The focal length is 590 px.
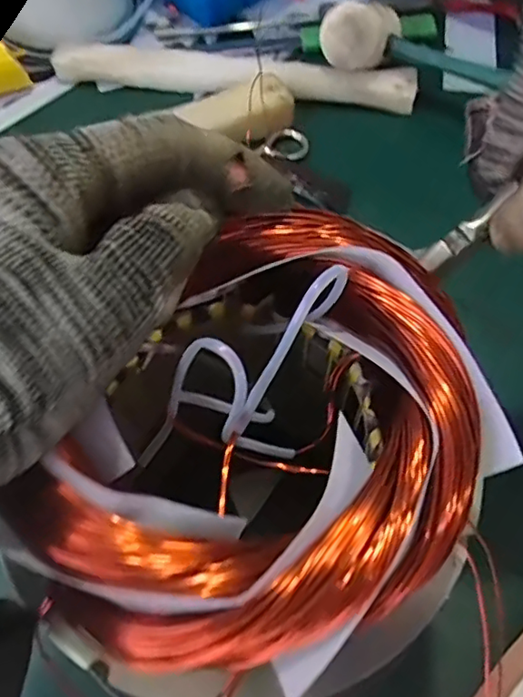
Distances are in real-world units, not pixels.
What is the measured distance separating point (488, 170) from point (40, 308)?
140mm

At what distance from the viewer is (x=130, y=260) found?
0.479 ft

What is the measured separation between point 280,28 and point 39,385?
0.502m

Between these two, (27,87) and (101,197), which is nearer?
(101,197)

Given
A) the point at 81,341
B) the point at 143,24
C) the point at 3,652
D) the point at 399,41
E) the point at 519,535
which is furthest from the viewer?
the point at 143,24

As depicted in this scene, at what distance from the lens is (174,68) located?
0.483 metres

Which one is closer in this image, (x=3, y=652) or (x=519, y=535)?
(x=3, y=652)

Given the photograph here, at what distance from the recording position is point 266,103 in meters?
0.449

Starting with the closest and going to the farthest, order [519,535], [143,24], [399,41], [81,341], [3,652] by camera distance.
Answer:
[81,341]
[3,652]
[519,535]
[399,41]
[143,24]

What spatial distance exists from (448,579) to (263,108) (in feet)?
1.237

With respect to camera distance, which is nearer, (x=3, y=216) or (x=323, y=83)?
(x=3, y=216)

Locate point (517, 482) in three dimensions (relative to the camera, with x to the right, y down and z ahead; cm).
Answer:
(15.3, 8.0, 35.4)

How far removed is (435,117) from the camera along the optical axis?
481mm

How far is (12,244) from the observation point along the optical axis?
0.131 m

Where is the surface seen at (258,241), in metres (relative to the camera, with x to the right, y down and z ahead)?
(-0.001, -0.034, 0.188)

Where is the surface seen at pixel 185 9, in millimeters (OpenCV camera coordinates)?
(-69, -308, 539)

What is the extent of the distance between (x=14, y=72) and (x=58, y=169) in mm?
429

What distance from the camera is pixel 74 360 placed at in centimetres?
13.2

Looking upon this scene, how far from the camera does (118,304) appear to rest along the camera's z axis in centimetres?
13.8

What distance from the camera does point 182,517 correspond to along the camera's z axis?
0.464ft

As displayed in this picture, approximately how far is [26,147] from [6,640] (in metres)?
0.127

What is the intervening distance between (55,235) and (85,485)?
0.060 m

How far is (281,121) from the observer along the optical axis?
18.14 inches
